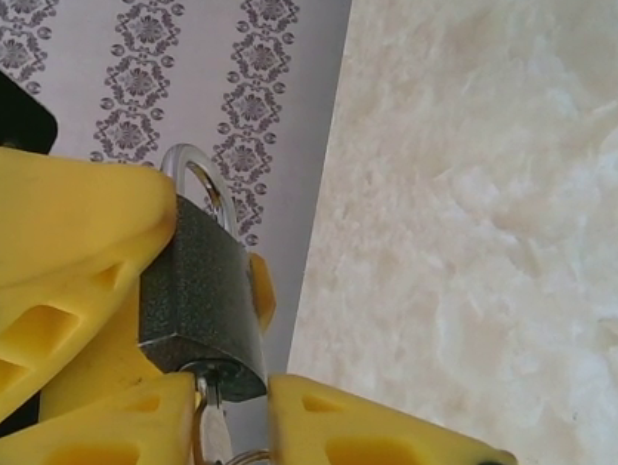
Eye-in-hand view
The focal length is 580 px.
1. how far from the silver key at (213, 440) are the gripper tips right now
0.8 cm
